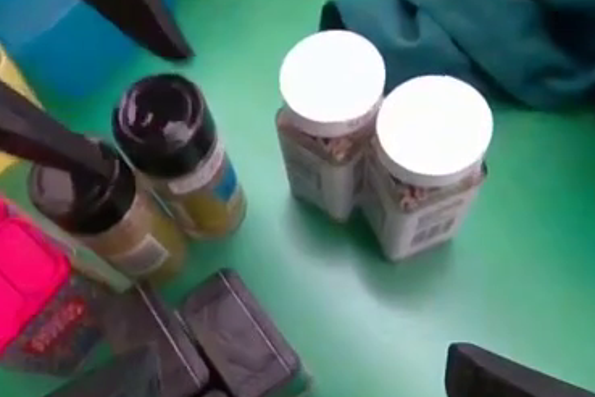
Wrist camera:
> Relative to the TCP, is the jar seen at column 424, row 170 off to the right? (Y/N)
Y
> Should the gripper go up or down in the onboard camera view so it's aimed squarely at the dark green cloth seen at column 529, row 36?
up
> Tell me the distance from the viewpoint to the dark green cloth. (Unit: inches)
11.7
> how much left or right till im lined up with the dark green cloth
(Unit: inches) Count right as positive.
5.8
> if the hand moves 2 in straight ahead, does it still fall short of the jar seen at column 424, row 170
(Y/N)
Y
